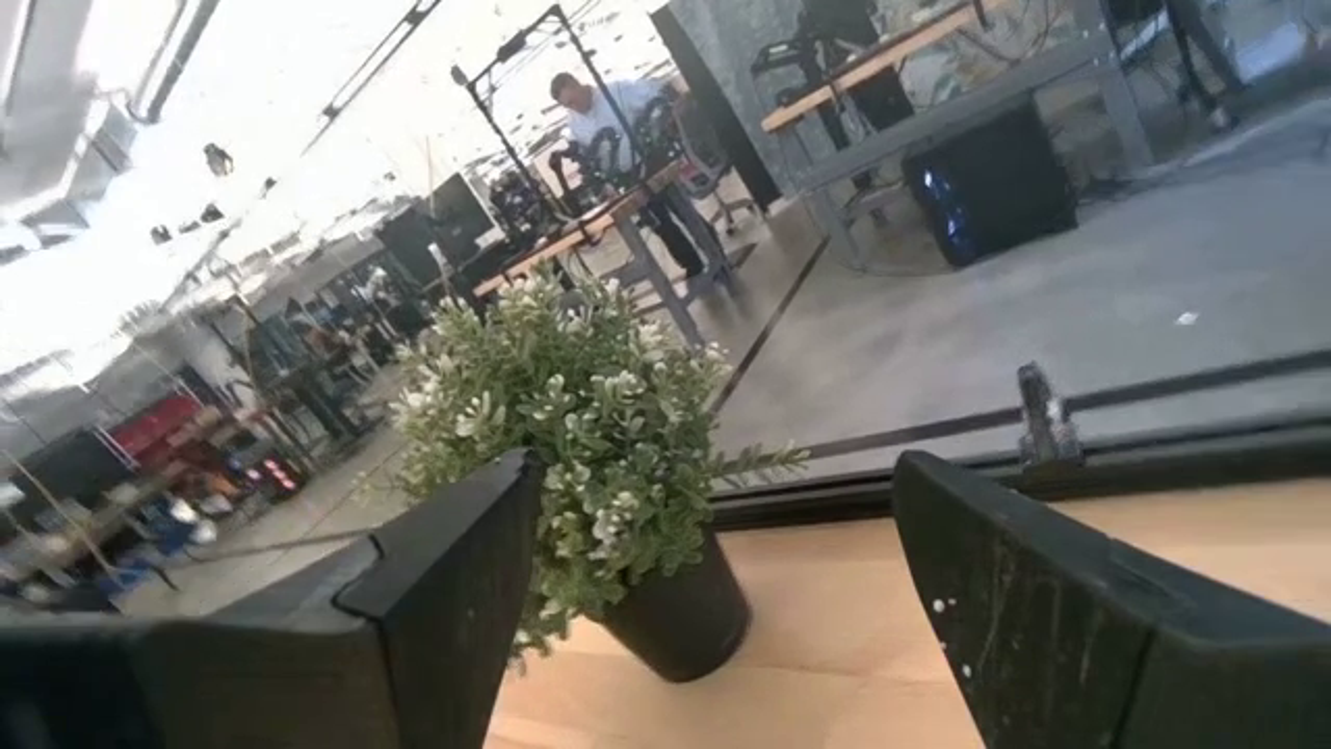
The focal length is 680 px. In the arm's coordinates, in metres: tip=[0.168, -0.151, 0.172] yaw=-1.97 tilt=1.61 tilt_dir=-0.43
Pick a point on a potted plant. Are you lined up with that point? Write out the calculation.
Potted plant: pixel (562, 377)
Where the gripper would land if it went straight down: below the picture
Gap right in the picture ≈ -0.066 m
Gap up in the picture ≈ 0.170 m
Picture right, in the arm's axes = (cos(yaw), sin(yaw)) = (cos(-1.97), sin(-1.97)) = (-0.389, -0.921)
Picture up, in the arm's axes = (-sin(yaw), cos(yaw)) = (0.921, -0.389)
Move = gap right × picture right + gap up × picture up = -0.066 × (-0.389, -0.921) + 0.170 × (0.921, -0.389) = (0.182, -0.005) m
Target = tip + move = (0.168, -0.151) + (0.182, -0.005) = (0.350, -0.156) m
Distance to move = √(0.182² + (-0.005)²) = 0.182 m
Lined up (within 0.02 m)? 0.182 ≥ 0.02, so no
